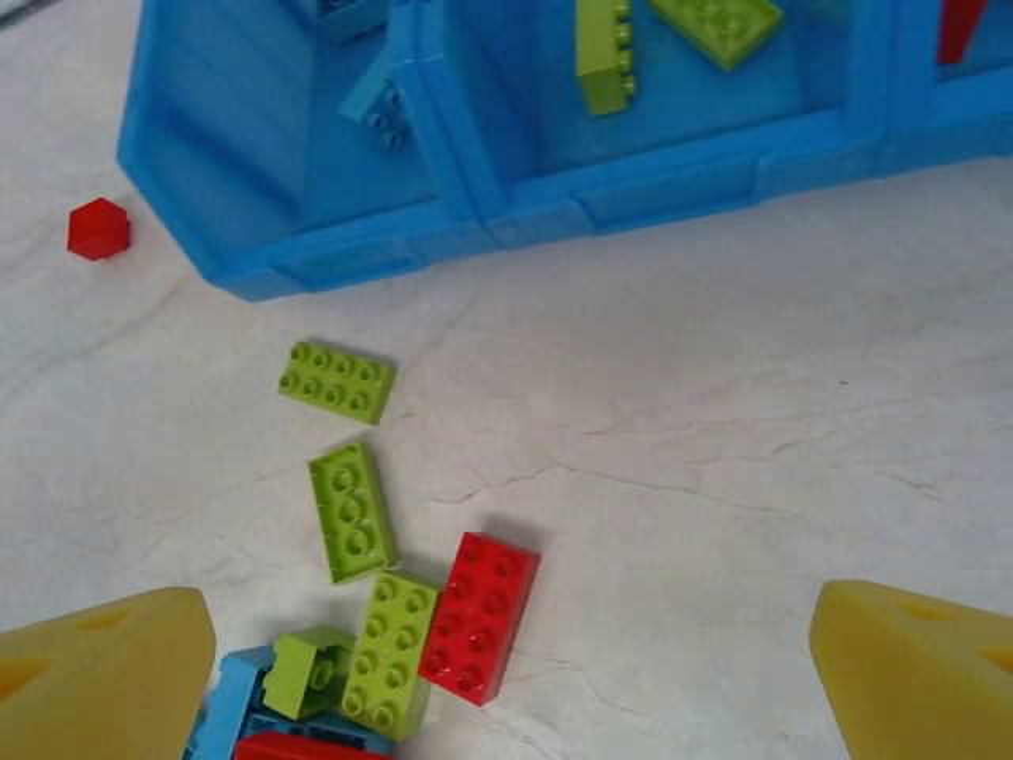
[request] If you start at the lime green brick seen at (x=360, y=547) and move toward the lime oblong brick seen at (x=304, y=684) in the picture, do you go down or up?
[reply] down
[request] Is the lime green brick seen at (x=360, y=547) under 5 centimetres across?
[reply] Yes.
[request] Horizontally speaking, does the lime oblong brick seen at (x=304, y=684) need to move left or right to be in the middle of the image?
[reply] right
